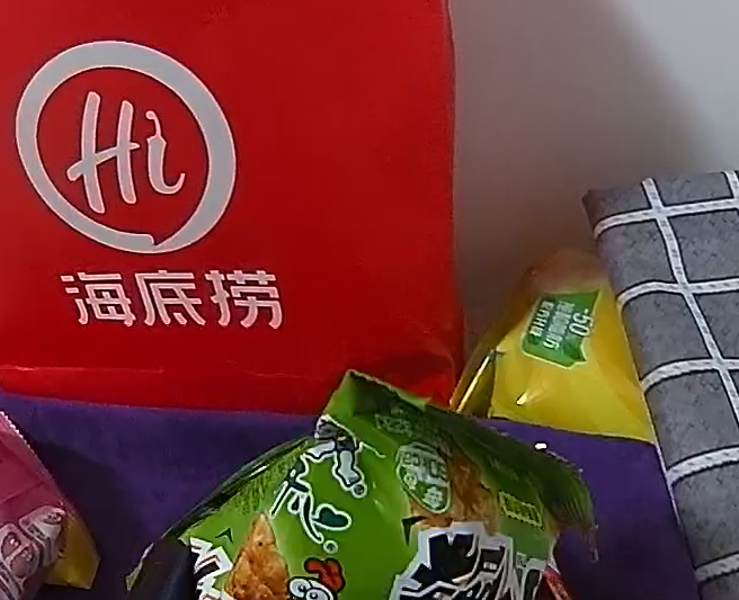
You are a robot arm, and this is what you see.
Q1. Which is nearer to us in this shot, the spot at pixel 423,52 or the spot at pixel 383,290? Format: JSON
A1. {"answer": "spot at pixel 423,52"}

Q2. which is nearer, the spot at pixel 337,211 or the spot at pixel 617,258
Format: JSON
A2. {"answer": "spot at pixel 337,211"}

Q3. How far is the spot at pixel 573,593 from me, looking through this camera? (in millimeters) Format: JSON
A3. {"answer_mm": 223}

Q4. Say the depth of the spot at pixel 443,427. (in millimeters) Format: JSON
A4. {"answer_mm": 105}

